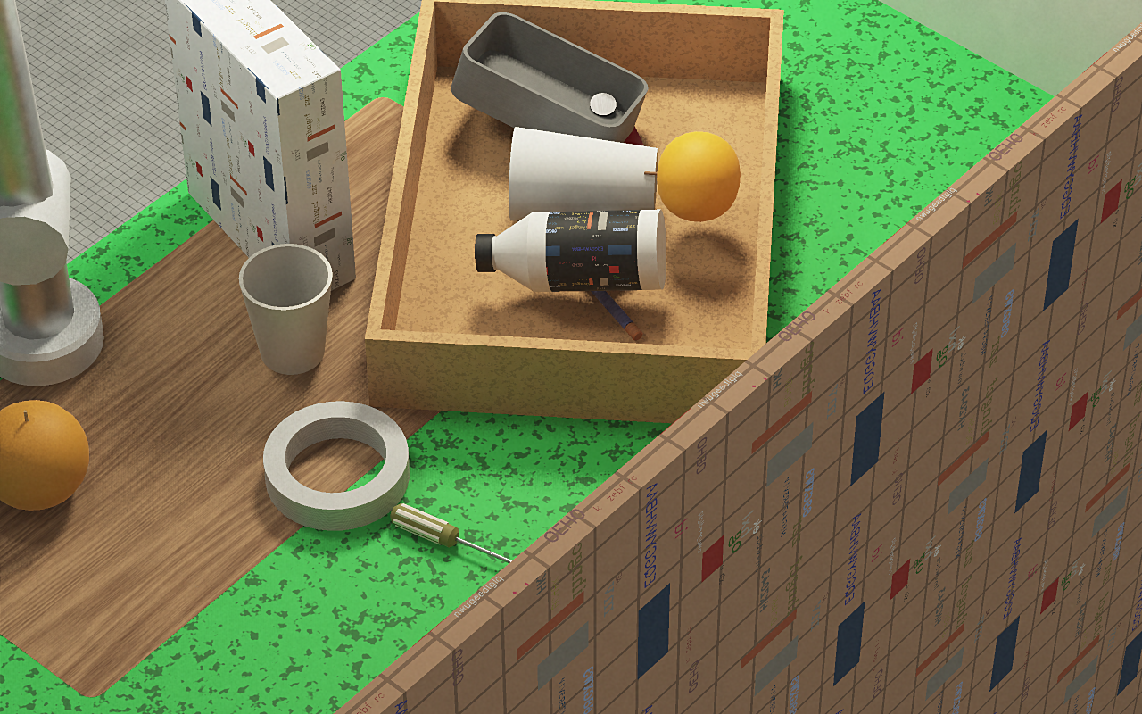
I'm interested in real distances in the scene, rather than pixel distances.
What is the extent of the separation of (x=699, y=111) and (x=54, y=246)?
591 millimetres

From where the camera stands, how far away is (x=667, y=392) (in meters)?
2.52

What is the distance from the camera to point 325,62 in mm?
2495

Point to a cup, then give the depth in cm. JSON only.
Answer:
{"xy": [288, 305], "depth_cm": 259.6}

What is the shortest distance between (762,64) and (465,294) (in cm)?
34.9

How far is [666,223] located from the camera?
2690 mm

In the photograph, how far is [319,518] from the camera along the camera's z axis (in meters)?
2.46

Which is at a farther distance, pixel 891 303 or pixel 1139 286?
pixel 1139 286

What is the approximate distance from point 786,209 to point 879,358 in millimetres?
514

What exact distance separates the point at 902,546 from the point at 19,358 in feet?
2.26

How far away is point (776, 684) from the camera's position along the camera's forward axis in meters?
2.35

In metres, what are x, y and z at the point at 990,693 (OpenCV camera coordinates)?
(0.342, 0.273, 2.715)

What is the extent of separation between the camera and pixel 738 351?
2493 mm

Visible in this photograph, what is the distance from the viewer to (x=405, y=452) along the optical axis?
2.49 metres

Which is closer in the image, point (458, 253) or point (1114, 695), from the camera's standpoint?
point (458, 253)

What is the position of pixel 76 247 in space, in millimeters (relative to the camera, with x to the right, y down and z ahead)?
(-576, -127, 3884)

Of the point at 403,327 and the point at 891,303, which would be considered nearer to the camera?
the point at 891,303

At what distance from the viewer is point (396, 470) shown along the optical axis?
8.138 ft
